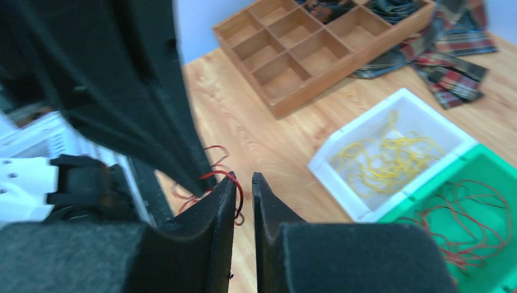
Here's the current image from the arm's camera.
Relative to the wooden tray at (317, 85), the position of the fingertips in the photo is lower.
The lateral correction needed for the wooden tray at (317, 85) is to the right.
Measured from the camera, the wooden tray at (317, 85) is 46.8 centimeters away.
